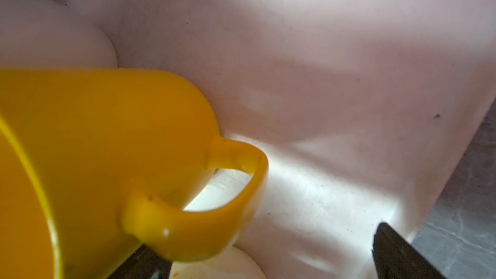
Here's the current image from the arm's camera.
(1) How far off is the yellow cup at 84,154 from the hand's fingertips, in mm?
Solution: Around 73 millimetres.
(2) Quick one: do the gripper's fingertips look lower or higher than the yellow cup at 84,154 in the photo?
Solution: Lower.
